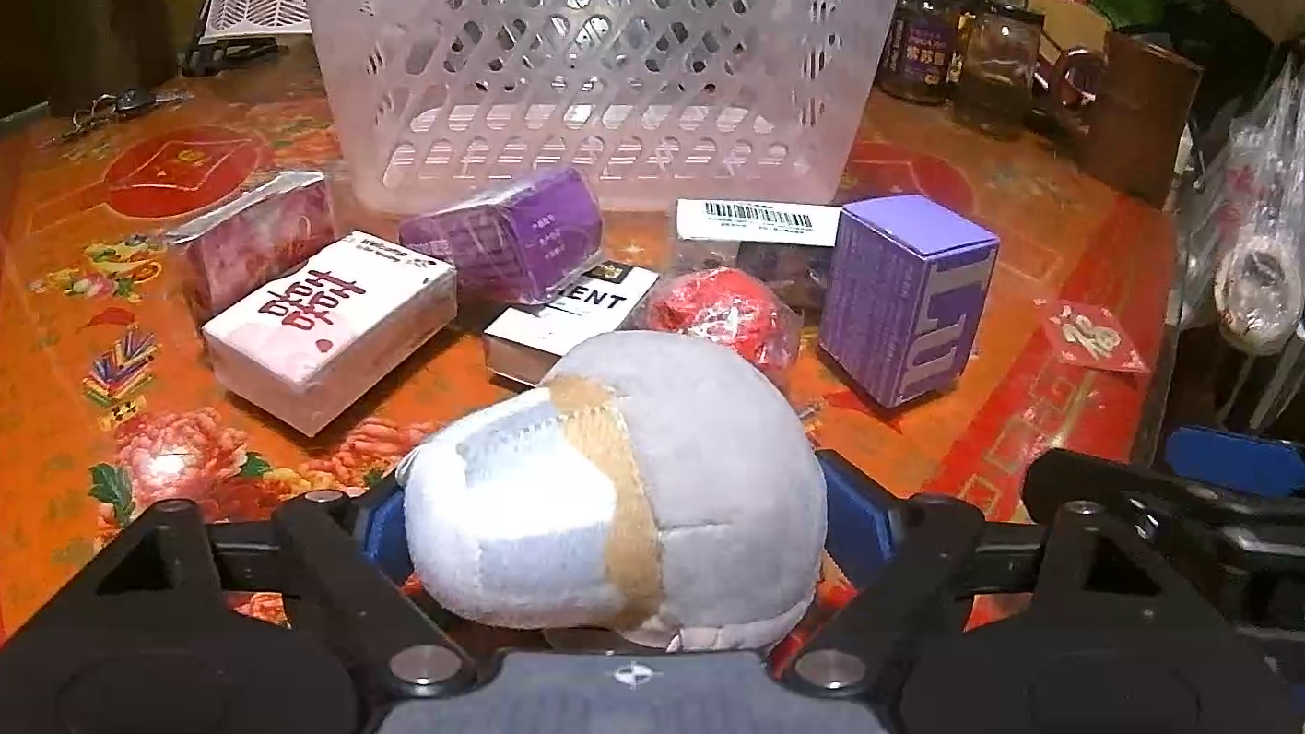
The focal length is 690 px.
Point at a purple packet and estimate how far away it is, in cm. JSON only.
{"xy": [508, 242], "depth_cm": 20.6}
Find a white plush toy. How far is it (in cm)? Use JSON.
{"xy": [618, 491], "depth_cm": 10.5}
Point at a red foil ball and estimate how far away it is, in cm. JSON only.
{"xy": [720, 315], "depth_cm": 19.4}
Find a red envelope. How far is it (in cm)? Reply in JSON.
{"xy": [1098, 338], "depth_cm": 25.3}
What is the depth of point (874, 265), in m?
0.199
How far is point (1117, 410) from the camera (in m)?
0.215
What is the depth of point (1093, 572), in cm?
7.7
